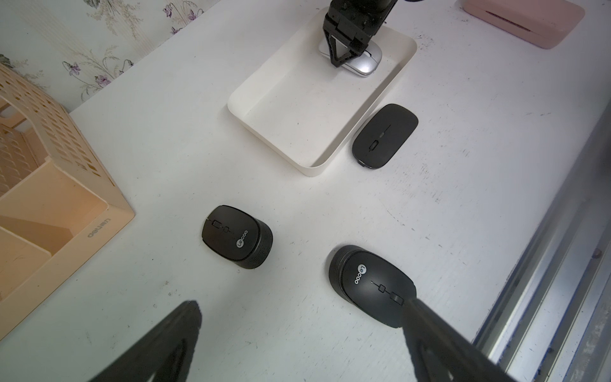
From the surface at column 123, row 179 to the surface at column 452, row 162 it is 19.9 in.
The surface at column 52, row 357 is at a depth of 10.5 in.
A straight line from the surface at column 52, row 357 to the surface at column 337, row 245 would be 14.9 in long.
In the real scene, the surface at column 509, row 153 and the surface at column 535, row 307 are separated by 7.2 in, point to point.
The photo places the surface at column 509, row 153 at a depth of 11.6 in.
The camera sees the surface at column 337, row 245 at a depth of 10.9 in.
